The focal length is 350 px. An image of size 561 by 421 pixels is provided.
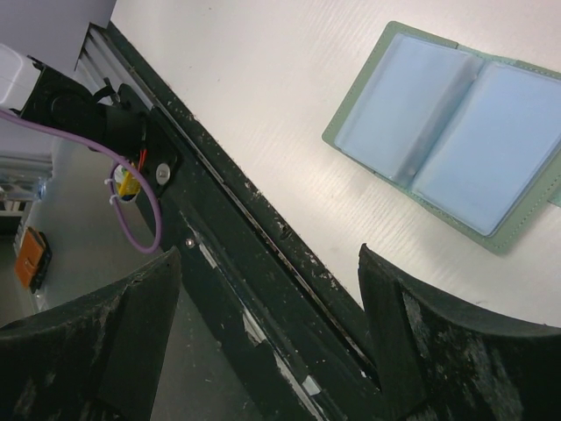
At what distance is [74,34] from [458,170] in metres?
0.679

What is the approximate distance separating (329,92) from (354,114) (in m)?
0.041

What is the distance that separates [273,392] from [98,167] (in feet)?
1.494

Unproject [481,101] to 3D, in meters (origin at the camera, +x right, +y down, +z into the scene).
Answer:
(0.124, -0.070, 0.213)

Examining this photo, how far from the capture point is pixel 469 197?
8.54 inches

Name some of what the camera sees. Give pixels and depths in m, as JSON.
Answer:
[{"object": "open card holder", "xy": [456, 132], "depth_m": 0.222}]

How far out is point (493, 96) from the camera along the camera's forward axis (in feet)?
0.684

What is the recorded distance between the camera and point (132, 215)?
19.45 inches

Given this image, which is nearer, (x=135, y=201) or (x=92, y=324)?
(x=92, y=324)

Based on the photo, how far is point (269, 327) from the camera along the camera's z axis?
13.12 inches

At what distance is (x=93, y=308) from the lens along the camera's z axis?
0.280ft

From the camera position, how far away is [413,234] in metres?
0.250

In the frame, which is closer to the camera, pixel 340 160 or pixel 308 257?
pixel 340 160

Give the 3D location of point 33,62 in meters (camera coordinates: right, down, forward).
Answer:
(-0.254, -0.153, 0.347)

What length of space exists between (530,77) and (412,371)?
196mm

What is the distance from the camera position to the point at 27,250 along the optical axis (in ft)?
2.274

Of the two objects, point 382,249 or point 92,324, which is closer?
point 92,324

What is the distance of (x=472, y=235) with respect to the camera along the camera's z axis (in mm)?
224
